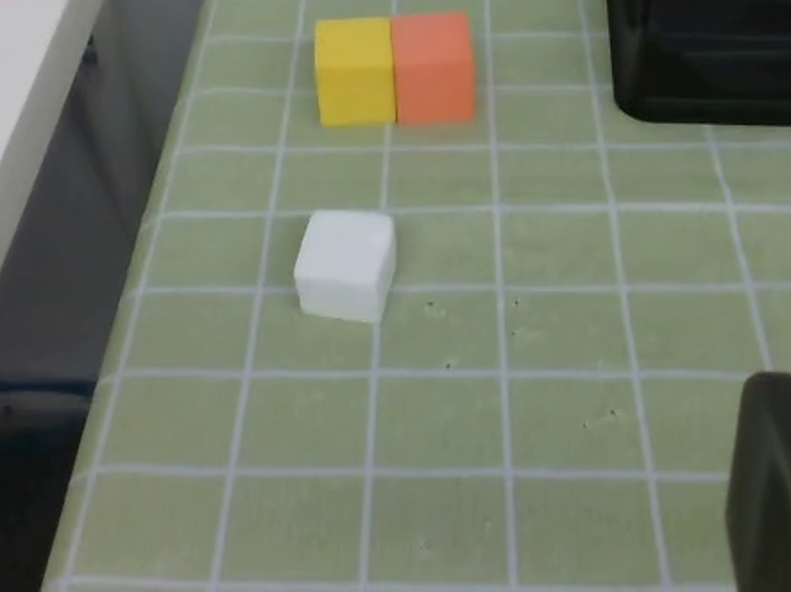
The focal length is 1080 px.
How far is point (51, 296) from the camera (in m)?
1.01
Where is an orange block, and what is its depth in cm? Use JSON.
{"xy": [433, 67], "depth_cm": 49.0}
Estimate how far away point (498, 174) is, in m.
0.49
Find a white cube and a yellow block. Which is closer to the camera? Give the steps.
White cube: pixel (346, 265), depth ≈ 41.8 cm
Yellow block: pixel (353, 70), depth ≈ 49.1 cm
Comparison: 41.8 < 49.1
Answer: white cube
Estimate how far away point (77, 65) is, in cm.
58.8
